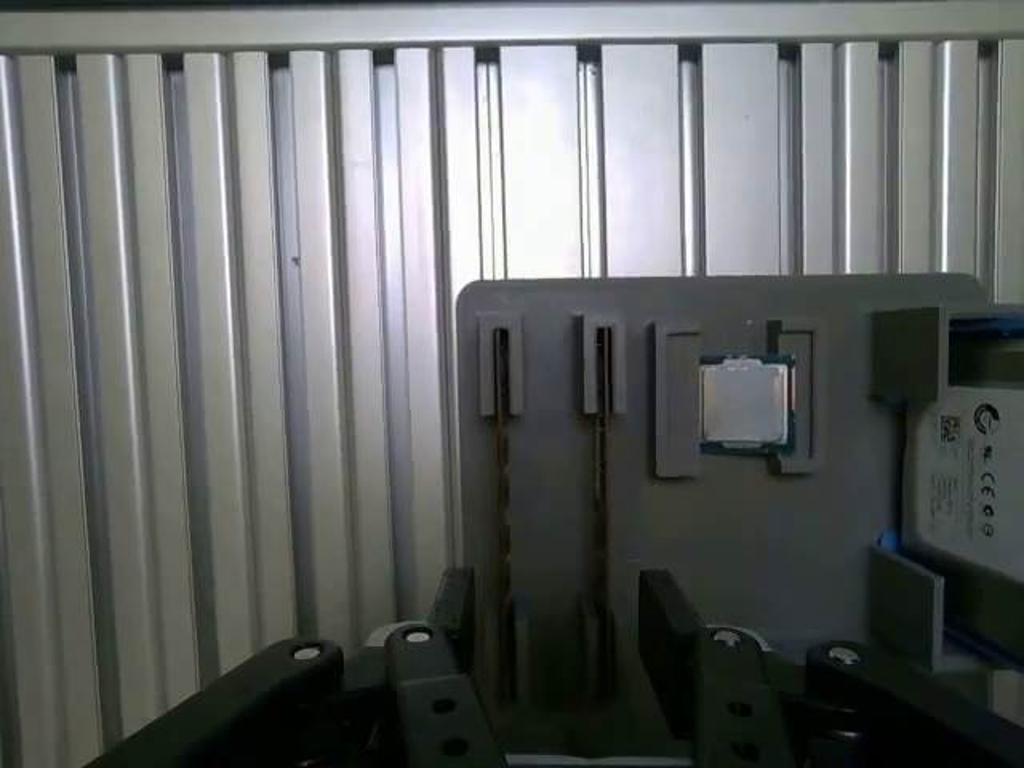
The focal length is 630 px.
Input: How about the processor chip, does it exceed 17 millimeters across?
Output: yes
Input: If I'm looking through this camera, how far away is the processor chip (millimetres)? Roughly is fine.
Output: 234 millimeters
